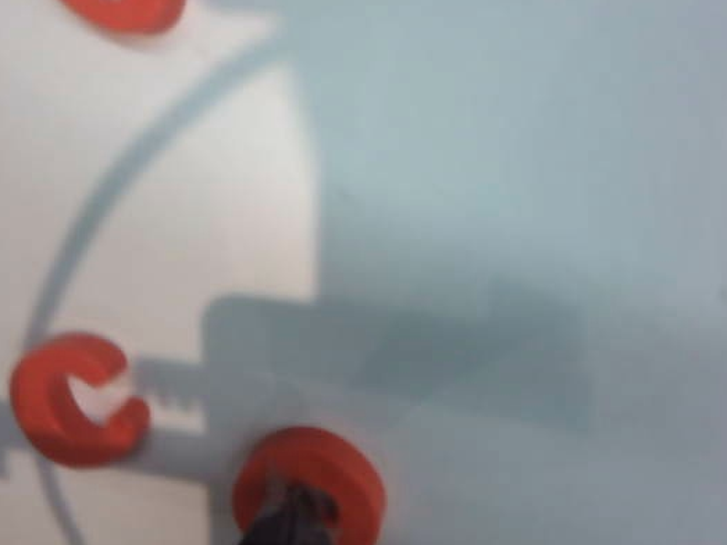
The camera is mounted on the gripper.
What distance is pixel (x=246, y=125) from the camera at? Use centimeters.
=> 8.3 centimeters from the camera.
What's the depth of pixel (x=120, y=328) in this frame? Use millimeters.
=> Somewhere near 99 millimeters.
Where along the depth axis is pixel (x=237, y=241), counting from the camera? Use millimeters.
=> Looks like 89 millimeters.
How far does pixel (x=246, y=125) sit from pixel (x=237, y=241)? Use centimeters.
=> ~1.6 centimeters
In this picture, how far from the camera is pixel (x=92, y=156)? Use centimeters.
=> The camera is 8.9 centimeters from pixel (x=92, y=156).
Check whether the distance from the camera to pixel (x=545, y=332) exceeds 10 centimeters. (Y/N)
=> N
